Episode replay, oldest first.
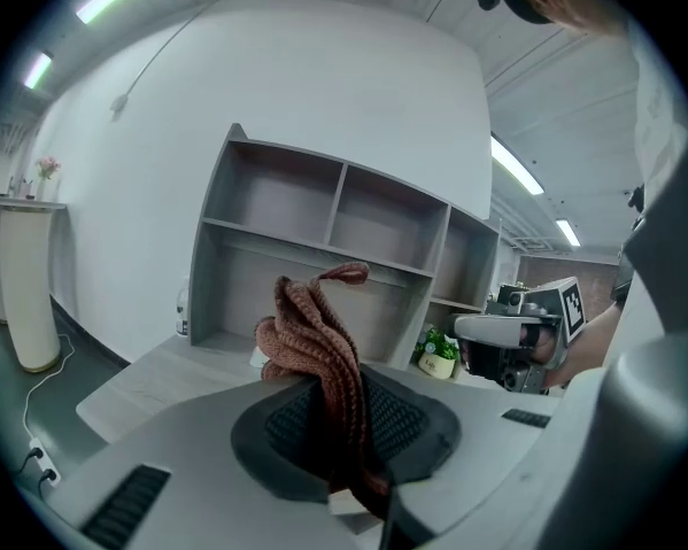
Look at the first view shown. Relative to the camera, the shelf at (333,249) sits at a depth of 405 mm.
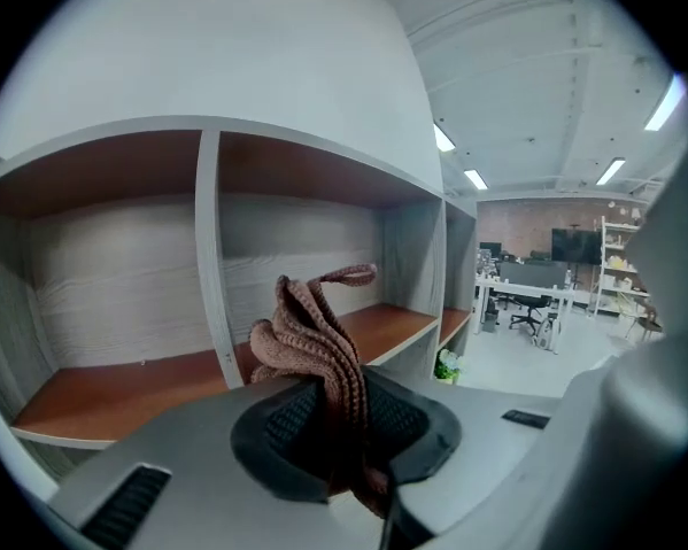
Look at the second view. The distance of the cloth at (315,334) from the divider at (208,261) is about 78 mm.
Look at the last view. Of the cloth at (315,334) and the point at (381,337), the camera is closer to the cloth at (315,334).
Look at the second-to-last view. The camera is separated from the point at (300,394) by 72 mm.
